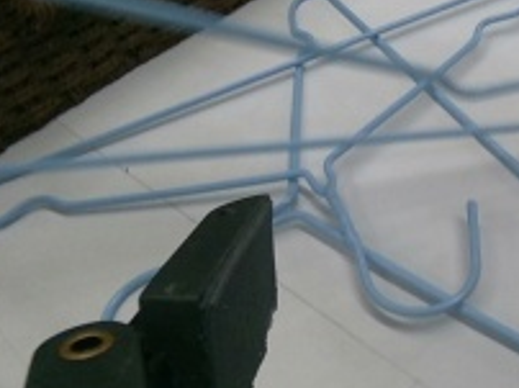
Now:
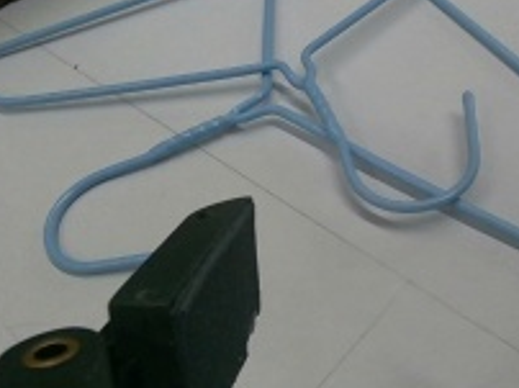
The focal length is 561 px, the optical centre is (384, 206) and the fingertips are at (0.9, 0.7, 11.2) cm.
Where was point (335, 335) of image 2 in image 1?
out of view
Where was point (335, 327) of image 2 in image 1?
out of view
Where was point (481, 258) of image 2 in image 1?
[483, 360]
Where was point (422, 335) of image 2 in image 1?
out of view
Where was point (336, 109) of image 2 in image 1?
[353, 215]
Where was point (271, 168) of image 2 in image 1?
[296, 270]
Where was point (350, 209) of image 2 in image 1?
[366, 311]
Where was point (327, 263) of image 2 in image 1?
[345, 363]
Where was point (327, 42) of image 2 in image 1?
[347, 149]
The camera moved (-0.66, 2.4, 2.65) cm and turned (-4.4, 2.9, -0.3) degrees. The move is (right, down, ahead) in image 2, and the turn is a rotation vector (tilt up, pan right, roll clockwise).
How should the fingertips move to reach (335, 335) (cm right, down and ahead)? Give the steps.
In image 1: out of view, so can't triangulate
Estimated depth ≈ 17.2 cm
Right of the camera = (x − centre x) × depth / focal length = (335 − 384) × 17.2 / 561 = -1.5 cm
Down from the camera = (y − centre y) × depth / focal length = (335 − 206) × 17.2 / 561 = 4.0 cm
From the fingertips = (right, down, depth) − fingertips = (-1.5, 4.0, 17.2) − (0.9, 0.7, 11.2) = (-2.4, 3.3, 6.0) cm
Between the fingers? no
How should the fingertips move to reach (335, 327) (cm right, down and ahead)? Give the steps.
In image 1: out of view, so can't triangulate
Estimated depth ≈ 17.4 cm
Right of the camera = (x − centre x) × depth / focal length = (335 − 384) × 17.4 / 561 = -1.5 cm
Down from the camera = (y − centre y) × depth / focal length = (327 − 206) × 17.4 / 561 = 3.8 cm
From the fingertips = (right, down, depth) − fingertips = (-1.5, 3.8, 17.4) − (0.9, 0.7, 11.2) = (-2.4, 3.1, 6.2) cm
Between the fingers? no
